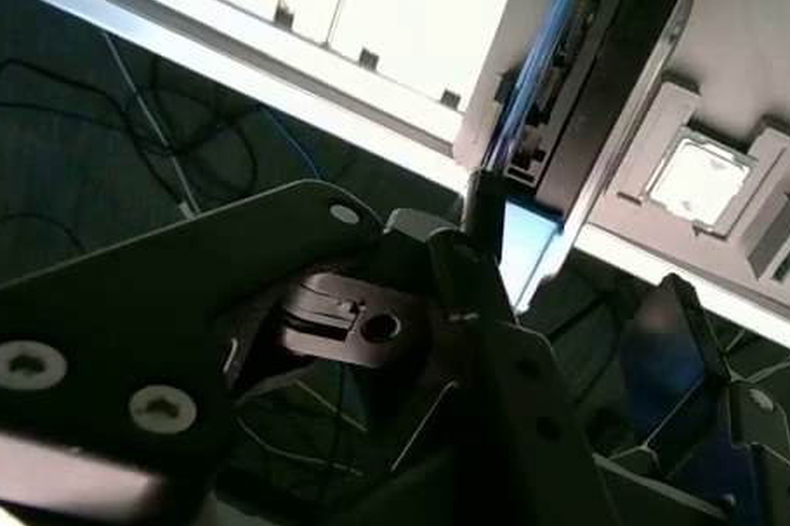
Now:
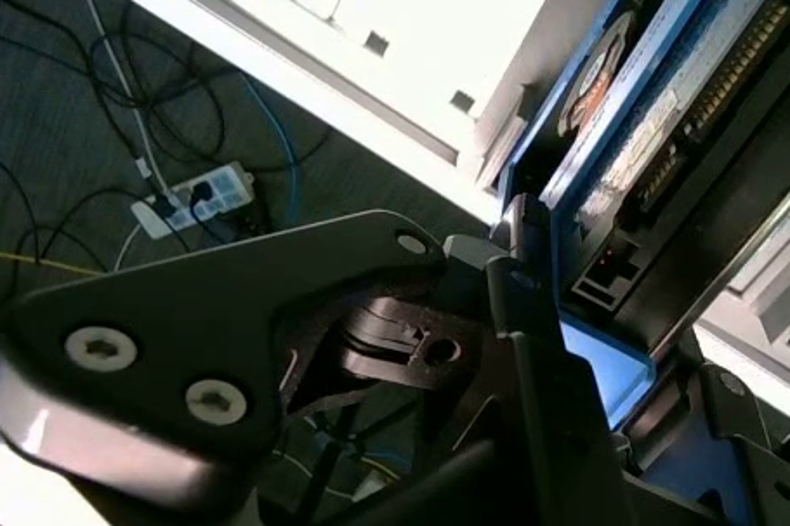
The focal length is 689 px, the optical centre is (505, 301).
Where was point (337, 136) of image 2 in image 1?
[358, 152]
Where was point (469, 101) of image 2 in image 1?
[456, 98]
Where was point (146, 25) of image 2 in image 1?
[173, 76]
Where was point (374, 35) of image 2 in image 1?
[365, 52]
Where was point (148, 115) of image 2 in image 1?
[185, 161]
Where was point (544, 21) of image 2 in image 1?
[509, 17]
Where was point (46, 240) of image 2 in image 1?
hidden
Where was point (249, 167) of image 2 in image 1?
hidden
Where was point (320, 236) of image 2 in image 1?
moved
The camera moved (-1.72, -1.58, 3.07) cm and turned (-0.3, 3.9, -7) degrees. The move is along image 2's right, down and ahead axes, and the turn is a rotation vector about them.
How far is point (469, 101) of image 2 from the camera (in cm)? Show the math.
In image 1: (456, 98)
Lens distortion: small
Without the rotation = (456, 98) rotated by (0.3, -3.9, 7) degrees = (434, 85)
Shift in x = 434 - 469 = -35 px
Pixels from centre = 434 - 505 = -71 px
Depth = (focal length · move right - pixels from centre · move ahead) / shift = (689 · (-1.72) - (-71) · 3.07) / (-35) = (-1185.08 - (-217.97)) / (-35) = -967.11 / (-35) = 27.6 cm
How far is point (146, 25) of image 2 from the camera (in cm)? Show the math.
In image 1: (173, 76)
Lens distortion: small
Without the rotation = (173, 76) rotated by (0.3, -3.9, 7) degrees = (144, 21)
Shift in y = 21 - 25 = -4 px, too small to triangulate
Estimated depth ≈ 104.9 cm
